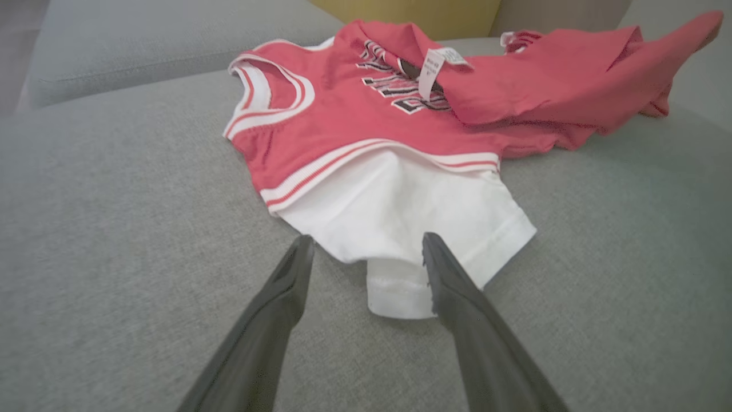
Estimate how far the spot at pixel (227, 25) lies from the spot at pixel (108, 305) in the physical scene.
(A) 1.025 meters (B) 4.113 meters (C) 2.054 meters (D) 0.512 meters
D
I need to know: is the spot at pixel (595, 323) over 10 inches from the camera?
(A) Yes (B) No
B
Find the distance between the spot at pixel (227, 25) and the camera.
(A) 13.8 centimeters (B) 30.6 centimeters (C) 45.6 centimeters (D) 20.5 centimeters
C
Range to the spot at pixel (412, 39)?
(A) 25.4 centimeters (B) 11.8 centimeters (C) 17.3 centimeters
A
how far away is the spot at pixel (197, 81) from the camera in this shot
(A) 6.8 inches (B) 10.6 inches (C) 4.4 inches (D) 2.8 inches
B
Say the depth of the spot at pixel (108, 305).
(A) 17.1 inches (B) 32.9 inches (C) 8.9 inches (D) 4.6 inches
D
